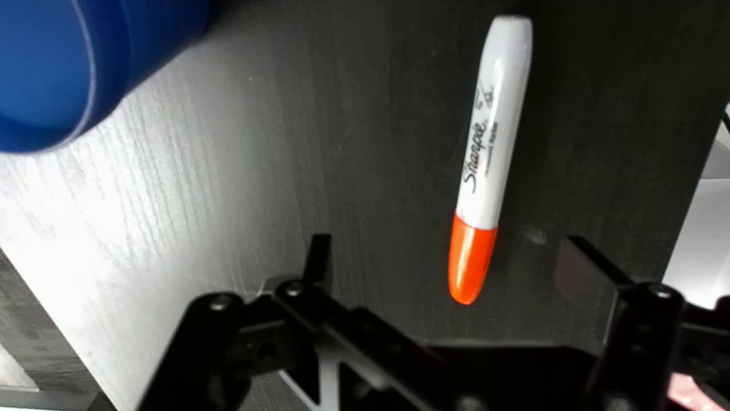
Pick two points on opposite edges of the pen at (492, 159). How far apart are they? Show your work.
True size ≈ 1.9 cm
Edge pixels: (464, 155), (510, 163)
Size in the image = sqrt((510 - 464)^2 + (163 - 155)^2) = 47 px
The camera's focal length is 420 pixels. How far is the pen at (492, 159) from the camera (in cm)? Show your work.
Depth = focal length * true size / size in the image = 420 * 1.9 / 47 = 17.0 cm
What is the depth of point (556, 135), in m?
0.182
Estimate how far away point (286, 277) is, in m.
0.237
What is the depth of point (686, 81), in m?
0.164
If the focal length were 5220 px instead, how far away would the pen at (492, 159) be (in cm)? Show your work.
Depth = focal length * true size / size in the image = 5220 * 1.9 / 47 = 211.0 cm
